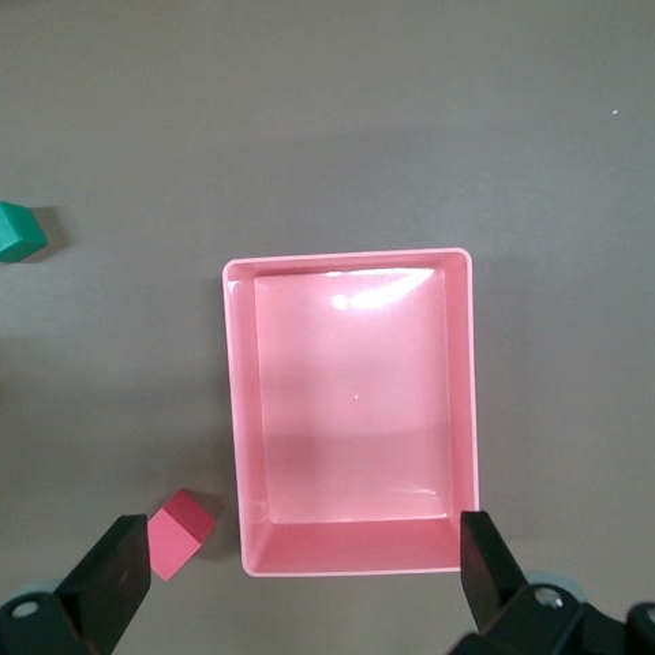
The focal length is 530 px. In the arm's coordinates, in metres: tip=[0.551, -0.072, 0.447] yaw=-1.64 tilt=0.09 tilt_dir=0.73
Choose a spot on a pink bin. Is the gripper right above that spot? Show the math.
Pink bin: pixel (351, 347)
Where the gripper would land: (352, 360)
Gap right in the picture: about -0.001 m
Gap up in the picture: about 0.015 m
Picture right, in the arm's axes = (cos(yaw), sin(yaw)) = (cos(-1.64), sin(-1.64)) = (-0.069, -0.998)
Picture up, in the arm's axes = (-sin(yaw), cos(yaw)) = (0.998, -0.069)
Move = gap right * picture right + gap up * picture up = -0.001 * (-0.069, -0.998) + 0.015 * (0.998, -0.069) = (0.015, 0.000) m
New position = tip + move = (0.551, -0.072) + (0.015, 0.000) = (0.566, -0.072) m
Distance to move = sqrt(0.015^2 + 0.000^2) = 0.015 m
Lined up (within 0.02 m)? 0.015 < 0.02, so yes
